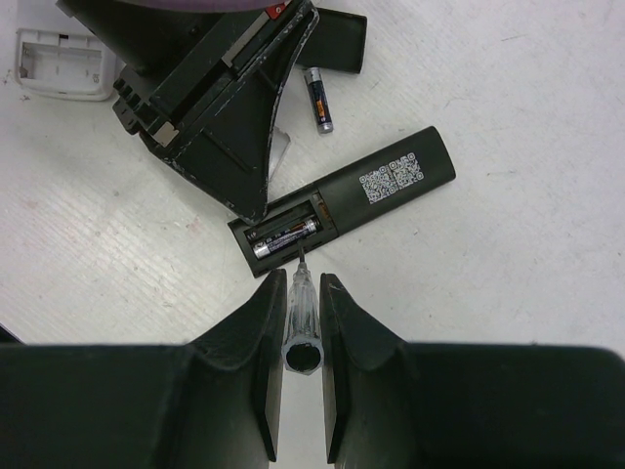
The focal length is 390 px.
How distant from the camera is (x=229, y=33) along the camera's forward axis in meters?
0.154

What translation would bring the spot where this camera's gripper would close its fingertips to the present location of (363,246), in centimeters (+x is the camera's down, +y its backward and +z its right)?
(-1.0, -11.1, 3.9)

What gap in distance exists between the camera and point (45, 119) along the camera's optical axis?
24.0 cm

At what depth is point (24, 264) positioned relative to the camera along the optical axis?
0.237 metres

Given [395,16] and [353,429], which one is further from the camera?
[395,16]

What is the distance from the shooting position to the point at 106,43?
0.157 m

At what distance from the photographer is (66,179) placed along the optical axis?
0.241 meters

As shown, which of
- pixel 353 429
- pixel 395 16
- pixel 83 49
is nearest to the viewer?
pixel 353 429

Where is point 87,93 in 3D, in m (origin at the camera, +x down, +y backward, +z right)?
(-0.086, -0.234, -0.137)

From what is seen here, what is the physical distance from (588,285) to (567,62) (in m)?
0.165

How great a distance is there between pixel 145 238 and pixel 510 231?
24.9 centimetres

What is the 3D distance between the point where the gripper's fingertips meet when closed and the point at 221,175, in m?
0.081

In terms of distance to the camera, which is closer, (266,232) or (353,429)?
(353,429)

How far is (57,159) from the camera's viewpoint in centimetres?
24.0

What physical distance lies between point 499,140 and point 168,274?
0.806ft

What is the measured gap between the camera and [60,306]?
0.239m

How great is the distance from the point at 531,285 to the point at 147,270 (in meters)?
0.265

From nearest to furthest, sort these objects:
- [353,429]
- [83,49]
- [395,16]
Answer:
1. [353,429]
2. [83,49]
3. [395,16]

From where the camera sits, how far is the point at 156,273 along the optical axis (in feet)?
0.806

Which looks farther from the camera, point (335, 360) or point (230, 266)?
point (230, 266)

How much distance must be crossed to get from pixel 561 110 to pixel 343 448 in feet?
0.988

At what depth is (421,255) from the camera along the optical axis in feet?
0.869

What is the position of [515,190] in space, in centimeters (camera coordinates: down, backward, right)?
(-3.1, -27.3, 14.6)

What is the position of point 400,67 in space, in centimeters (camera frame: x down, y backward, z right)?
(-11.5, -26.6, 6.3)

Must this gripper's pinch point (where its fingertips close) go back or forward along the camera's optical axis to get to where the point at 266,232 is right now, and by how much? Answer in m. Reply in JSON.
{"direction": "forward", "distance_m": 0.095}

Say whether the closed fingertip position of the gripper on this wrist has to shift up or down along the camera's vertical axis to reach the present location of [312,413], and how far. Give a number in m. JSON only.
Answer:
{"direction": "down", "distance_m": 0.101}

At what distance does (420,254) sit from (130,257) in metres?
0.192
